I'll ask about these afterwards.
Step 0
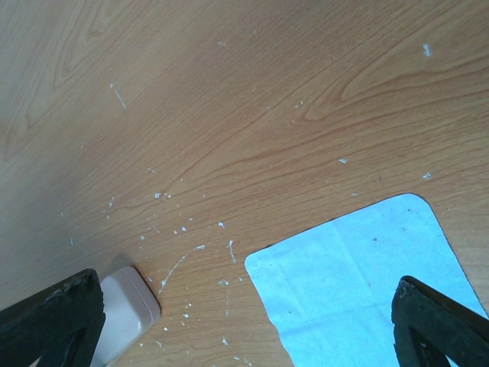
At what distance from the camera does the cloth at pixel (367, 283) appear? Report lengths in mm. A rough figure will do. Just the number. 197
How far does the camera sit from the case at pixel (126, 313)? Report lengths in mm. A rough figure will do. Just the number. 302
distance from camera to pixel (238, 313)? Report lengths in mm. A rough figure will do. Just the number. 261
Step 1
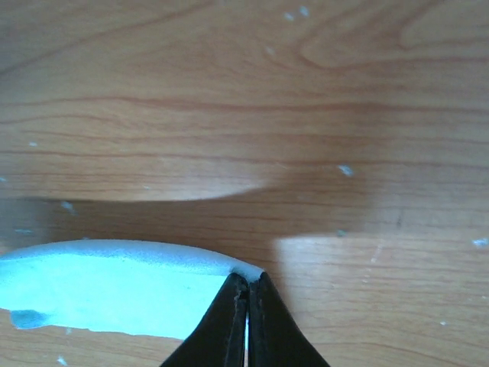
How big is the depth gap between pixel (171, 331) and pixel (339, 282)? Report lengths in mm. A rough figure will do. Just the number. 27
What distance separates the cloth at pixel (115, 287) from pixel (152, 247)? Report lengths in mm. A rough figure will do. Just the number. 35
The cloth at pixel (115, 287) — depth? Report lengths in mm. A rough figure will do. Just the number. 130
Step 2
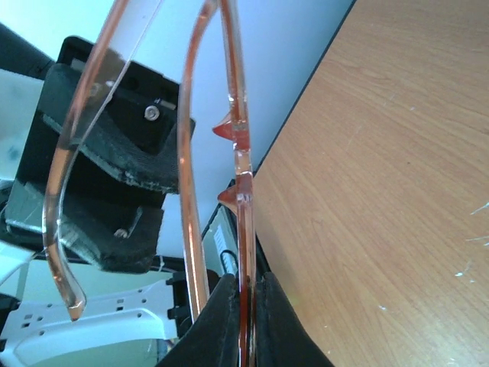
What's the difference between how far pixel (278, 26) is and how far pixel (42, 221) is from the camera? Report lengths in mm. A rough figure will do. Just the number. 406
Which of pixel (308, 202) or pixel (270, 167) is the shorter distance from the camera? pixel (308, 202)
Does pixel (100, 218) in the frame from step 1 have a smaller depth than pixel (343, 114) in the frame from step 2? yep
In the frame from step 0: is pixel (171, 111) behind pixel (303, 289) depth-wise yep
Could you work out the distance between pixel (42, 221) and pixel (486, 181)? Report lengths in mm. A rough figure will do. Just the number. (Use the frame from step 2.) 311
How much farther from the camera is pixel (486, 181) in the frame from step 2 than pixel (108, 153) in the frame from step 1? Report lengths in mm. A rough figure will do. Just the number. 133
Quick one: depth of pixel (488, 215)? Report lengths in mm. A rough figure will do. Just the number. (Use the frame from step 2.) 242
